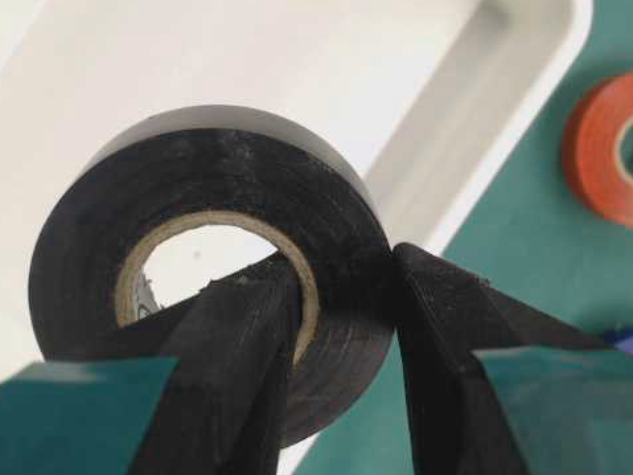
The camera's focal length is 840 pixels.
range to the spot at (56, 192): 38 centimetres.
the spot at (75, 244) depth: 13 centimetres.
camera-to-spot at (64, 144) distance: 37 centimetres.
the spot at (193, 265) depth estimate: 39 centimetres.
